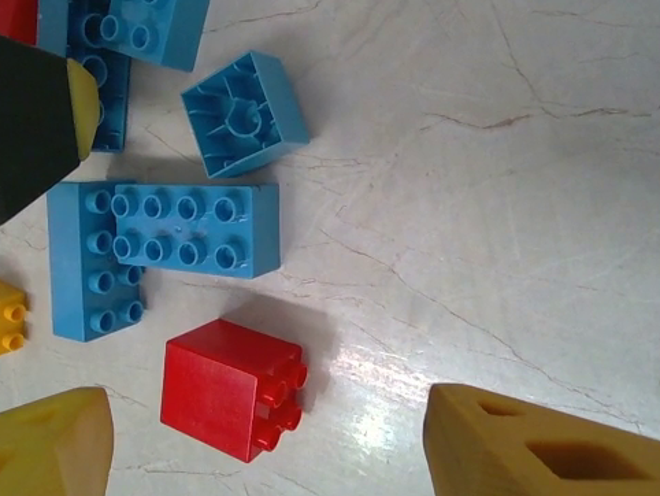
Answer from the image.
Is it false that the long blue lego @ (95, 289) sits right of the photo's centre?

Yes.

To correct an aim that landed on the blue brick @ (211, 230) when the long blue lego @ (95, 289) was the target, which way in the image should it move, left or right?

Left.

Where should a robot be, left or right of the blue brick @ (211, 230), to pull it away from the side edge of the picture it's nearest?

Right.

